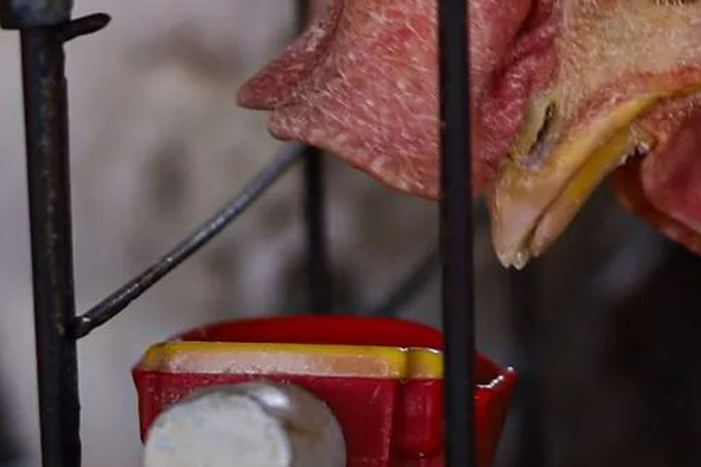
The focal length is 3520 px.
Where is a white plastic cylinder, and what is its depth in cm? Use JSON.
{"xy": [244, 453], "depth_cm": 41.5}
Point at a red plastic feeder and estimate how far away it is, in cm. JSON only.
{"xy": [357, 396], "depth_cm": 45.6}
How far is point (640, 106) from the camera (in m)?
0.495
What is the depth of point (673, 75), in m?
0.493
